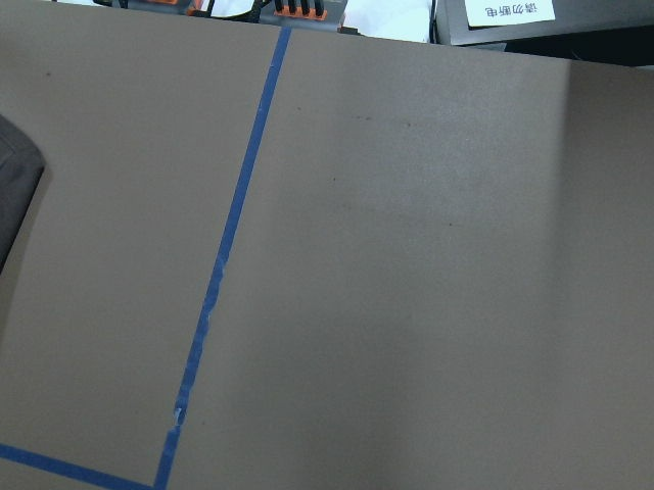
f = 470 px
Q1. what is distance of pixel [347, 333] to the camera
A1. approx. 36.4 cm

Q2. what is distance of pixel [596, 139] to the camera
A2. approx. 37.9 cm

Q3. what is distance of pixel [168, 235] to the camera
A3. approx. 39.8 cm

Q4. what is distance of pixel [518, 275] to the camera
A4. approx. 36.1 cm

